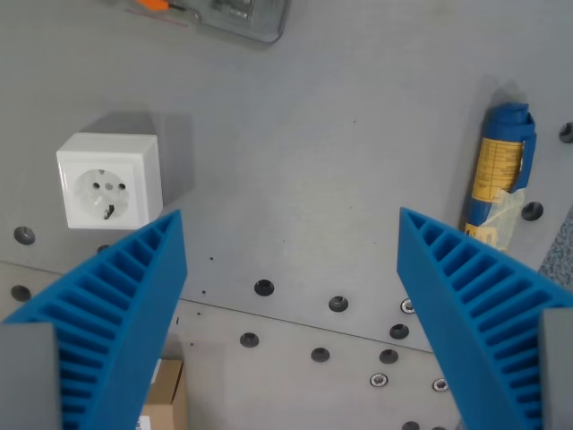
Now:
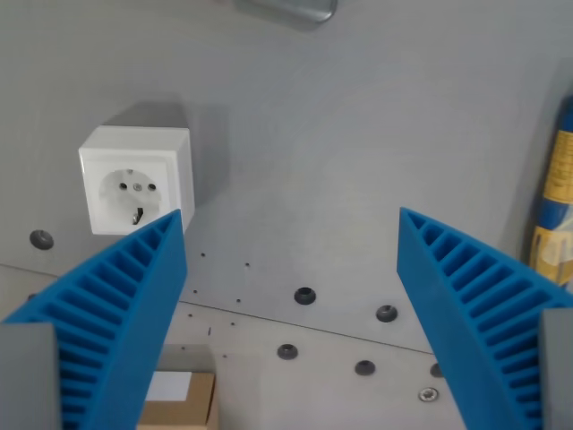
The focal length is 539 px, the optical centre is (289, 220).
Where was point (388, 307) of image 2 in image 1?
[340, 298]
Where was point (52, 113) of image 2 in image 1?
[34, 120]
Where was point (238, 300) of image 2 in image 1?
[203, 292]
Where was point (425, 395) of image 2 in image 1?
[376, 381]
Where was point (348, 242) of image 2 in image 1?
[302, 238]
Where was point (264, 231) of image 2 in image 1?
[226, 228]
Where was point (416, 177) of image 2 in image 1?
[360, 180]
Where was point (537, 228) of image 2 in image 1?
[467, 225]
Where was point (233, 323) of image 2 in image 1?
[199, 313]
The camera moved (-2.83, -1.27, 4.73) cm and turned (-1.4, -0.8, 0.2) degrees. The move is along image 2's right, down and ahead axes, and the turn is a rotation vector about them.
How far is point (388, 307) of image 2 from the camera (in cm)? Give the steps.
Same point in image 1: (340, 298)
Lens distortion: small
With the camera's turn undone = (340, 298) rotated by (1.4, 0.8, -0.2) degrees = (348, 285)
Shift in x = 348 - 388 = -40 px
Pixels from centre = 348 - 289 = 59 px
Depth = (focal length * move right - pixels from centre * move ahead) / shift = (539 * (-2.83) - 59 * 4.73) / (-40) = (-1525.37 - 279.07) / (-40) = -1804.44 / (-40) = 45.1 cm
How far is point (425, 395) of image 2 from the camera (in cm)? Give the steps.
Same point in image 1: (376, 381)
Lens distortion: small
With the camera's turn undone = (376, 381) rotated by (1.4, 0.8, -0.2) degrees = (384, 367)
Shift in x = 384 - 425 = -41 px
Pixels from centre = 384 - 289 = 95 px
Depth = (focal length * move right - pixels from centre * move ahead) / shift = (539 * (-2.83) - 95 * 4.73) / (-41) = (-1525.37 - 449.35) / (-41) = -1974.72 / (-41) = 48.2 cm
